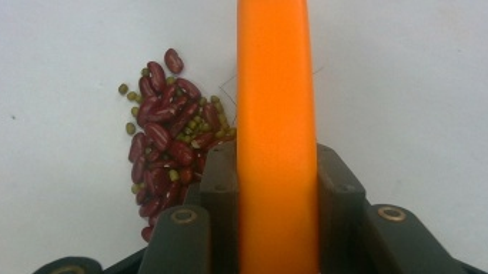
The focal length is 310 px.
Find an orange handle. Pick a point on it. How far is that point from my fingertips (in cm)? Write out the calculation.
Where the fingertips would meet: at (270, 189), depth ≈ 11.2 cm
Orange handle: at (277, 130), depth ≈ 8.0 cm
Ahead = object depth − fingertip depth = 8.0 − 11.2 = -3.2 cm
Right of the fingertips ≈ -0.1 cm
Down from the fingertips ≈ -1.7 cm
Distance = √(ahead² + right² + down²) = √((-3.2)² + (-0.1)² + (-1.7)²) = 3.6 cm
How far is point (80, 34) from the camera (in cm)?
16.3
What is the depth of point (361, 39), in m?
0.165
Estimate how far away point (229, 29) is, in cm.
16.5
